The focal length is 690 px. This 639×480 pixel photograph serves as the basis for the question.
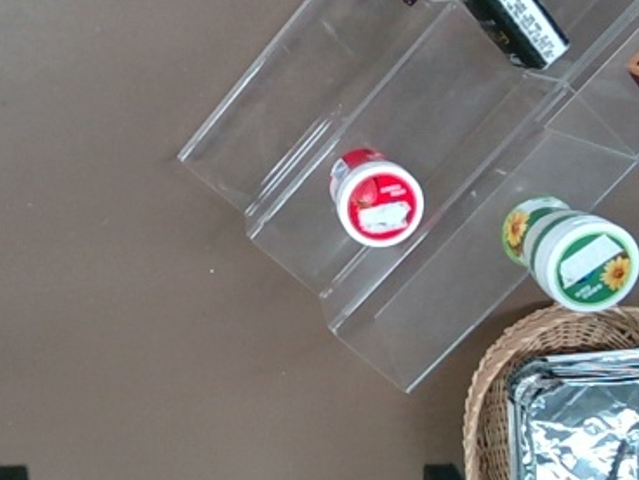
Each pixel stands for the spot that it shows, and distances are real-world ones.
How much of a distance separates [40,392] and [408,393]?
346mm

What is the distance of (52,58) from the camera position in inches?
21.44

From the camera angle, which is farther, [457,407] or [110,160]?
[457,407]

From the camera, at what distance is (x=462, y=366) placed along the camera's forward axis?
668mm

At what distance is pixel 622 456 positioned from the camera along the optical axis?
2.040ft

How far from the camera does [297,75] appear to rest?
22.28 inches

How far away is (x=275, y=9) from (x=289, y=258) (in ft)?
0.681

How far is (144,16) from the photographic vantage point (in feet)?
1.777

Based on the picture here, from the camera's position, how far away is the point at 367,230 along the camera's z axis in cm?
41.0

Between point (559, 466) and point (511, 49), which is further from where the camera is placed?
point (559, 466)

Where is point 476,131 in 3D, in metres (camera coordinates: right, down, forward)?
(0.134, -0.093, 0.601)

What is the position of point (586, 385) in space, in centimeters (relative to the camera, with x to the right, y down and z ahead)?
(22.3, 12.2, 60.0)

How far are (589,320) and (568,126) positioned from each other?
190 mm

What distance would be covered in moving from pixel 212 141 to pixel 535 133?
26.1 cm

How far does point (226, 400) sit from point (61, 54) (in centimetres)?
34.1

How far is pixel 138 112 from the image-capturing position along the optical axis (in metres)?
0.564

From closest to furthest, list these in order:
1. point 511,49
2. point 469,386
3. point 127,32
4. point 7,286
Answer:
point 511,49 → point 127,32 → point 7,286 → point 469,386

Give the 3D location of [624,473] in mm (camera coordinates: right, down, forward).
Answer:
(264, 204, 625)

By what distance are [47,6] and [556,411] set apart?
53.6 cm

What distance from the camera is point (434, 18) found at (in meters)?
0.558

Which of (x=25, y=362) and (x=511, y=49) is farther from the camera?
(x=25, y=362)

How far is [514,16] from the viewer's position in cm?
41.6

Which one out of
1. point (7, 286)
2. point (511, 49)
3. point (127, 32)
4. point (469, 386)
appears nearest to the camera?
point (511, 49)
